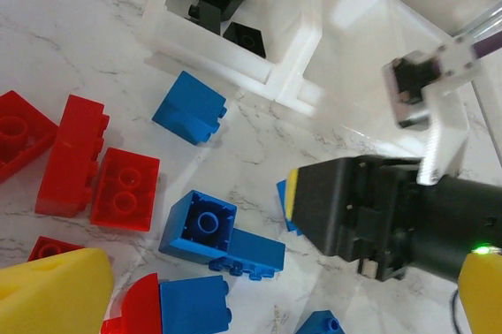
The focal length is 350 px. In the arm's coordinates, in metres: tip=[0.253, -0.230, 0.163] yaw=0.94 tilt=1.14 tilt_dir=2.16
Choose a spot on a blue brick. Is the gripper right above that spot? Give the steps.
Blue brick: pixel (195, 312)
Going straight down, the gripper lands at: (147, 305)
Error right in the image ≈ 0.027 m
Error up in the image ≈ -0.001 m
Image right, in the arm's axes = (cos(yaw), sin(yaw)) = (cos(0.94), sin(0.94)) = (0.590, 0.808)
Image up, in the arm's axes = (-sin(yaw), cos(yaw)) = (-0.808, 0.590)
Move = error right × image right + error up × image up = 0.027 × (0.590, 0.808) + (-0.001) × (-0.808, 0.590) = (0.017, 0.021) m
New position = tip + move = (0.253, -0.230) + (0.017, 0.021) = (0.270, -0.209) m
Distance to move = √(0.017² + 0.021²) = 0.027 m
Lined up (within 0.02 m)? 0.027 ≥ 0.02, so no
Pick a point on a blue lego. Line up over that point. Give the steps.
Blue lego: pixel (191, 109)
Going straight down, the gripper lands at: (147, 305)
Error right in the image ≈ 0.004 m
Error up in the image ≈ 0.128 m
Image right, in the arm's axes = (cos(yaw), sin(yaw)) = (cos(0.94), sin(0.94)) = (0.590, 0.808)
Image up, in the arm's axes = (-sin(yaw), cos(yaw)) = (-0.808, 0.590)
Move = error right × image right + error up × image up = 0.004 × (0.590, 0.808) + 0.128 × (-0.808, 0.590) = (-0.101, 0.079) m
New position = tip + move = (0.253, -0.230) + (-0.101, 0.079) = (0.152, -0.151) m
Distance to move = √((-0.101)² + 0.079²) = 0.128 m
Lined up before the move (within 0.02 m)? 0.128 ≥ 0.02, so no
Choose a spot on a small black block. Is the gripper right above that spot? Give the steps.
Small black block: pixel (246, 36)
Going straight down, the gripper lands at: (147, 305)
Error right in the image ≈ 0.042 m
Error up in the image ≈ 0.230 m
Image right, in the arm's axes = (cos(yaw), sin(yaw)) = (cos(0.94), sin(0.94)) = (0.590, 0.808)
Image up, in the arm's axes = (-sin(yaw), cos(yaw)) = (-0.808, 0.590)
Move = error right × image right + error up × image up = 0.042 × (0.590, 0.808) + 0.230 × (-0.808, 0.590) = (-0.161, 0.170) m
New position = tip + move = (0.253, -0.230) + (-0.161, 0.170) = (0.092, -0.060) m
Distance to move = √((-0.161)² + 0.170²) = 0.234 m
Lined up (within 0.02 m)? 0.234 ≥ 0.02, so no
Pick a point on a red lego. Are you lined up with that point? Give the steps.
Red lego: pixel (28, 132)
Going straight down, the gripper lands at: (147, 305)
Error right in the image ≈ -0.078 m
Error up in the image ≈ 0.083 m
Image right, in the arm's axes = (cos(yaw), sin(yaw)) = (cos(0.94), sin(0.94)) = (0.590, 0.808)
Image up, in the arm's axes = (-sin(yaw), cos(yaw)) = (-0.808, 0.590)
Move = error right × image right + error up × image up = -0.078 × (0.590, 0.808) + 0.083 × (-0.808, 0.590) = (-0.113, -0.014) m
New position = tip + move = (0.253, -0.230) + (-0.113, -0.014) = (0.140, -0.244) m
Distance to move = √((-0.113)² + (-0.014)²) = 0.114 m
Lined up (within 0.02 m)? 0.114 ≥ 0.02, so no
